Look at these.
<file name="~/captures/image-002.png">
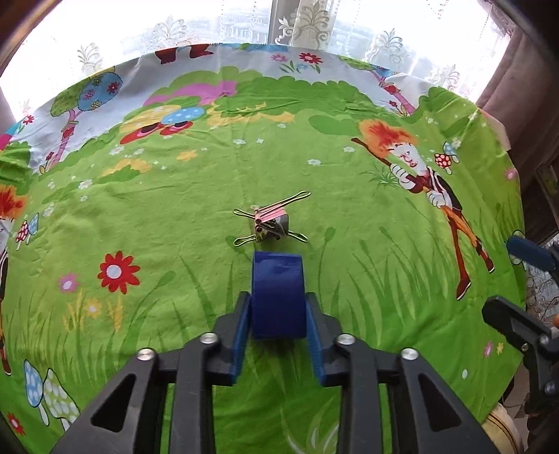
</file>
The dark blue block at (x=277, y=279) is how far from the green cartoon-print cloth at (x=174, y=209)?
0.101 meters.
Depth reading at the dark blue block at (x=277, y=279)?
0.112 meters.
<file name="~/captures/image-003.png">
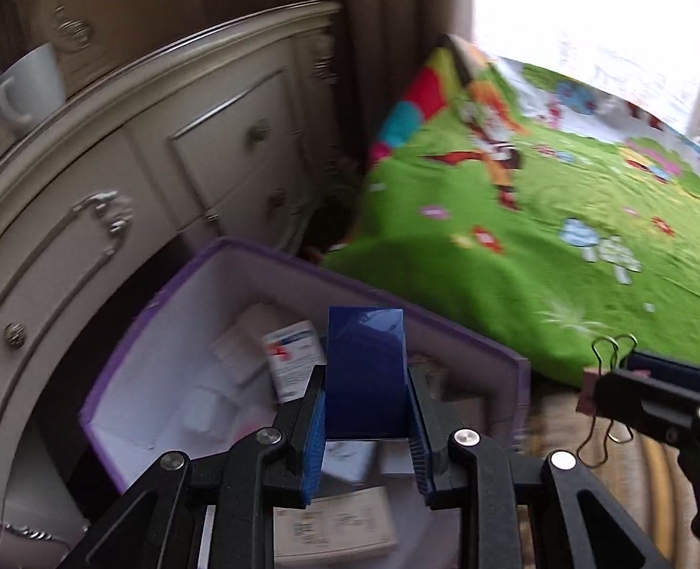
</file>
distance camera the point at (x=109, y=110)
0.193 meters.
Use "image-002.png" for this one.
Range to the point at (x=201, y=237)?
0.147 meters.
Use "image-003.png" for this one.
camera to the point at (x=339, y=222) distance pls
0.681 meters.
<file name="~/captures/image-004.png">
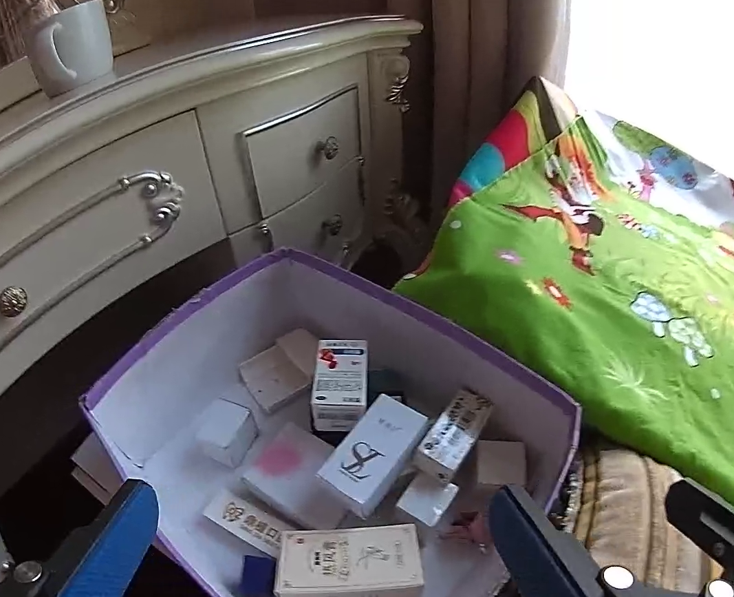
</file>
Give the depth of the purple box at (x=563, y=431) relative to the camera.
0.273 meters.
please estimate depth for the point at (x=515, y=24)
0.475 meters.
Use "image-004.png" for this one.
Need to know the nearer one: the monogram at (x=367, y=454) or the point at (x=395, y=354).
The monogram at (x=367, y=454).
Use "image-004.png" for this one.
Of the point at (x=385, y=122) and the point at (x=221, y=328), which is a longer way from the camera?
The point at (x=385, y=122).
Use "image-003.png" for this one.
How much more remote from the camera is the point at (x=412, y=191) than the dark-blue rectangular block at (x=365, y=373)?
0.168 meters.
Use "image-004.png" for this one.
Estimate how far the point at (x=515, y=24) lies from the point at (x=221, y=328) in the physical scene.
0.549 meters.
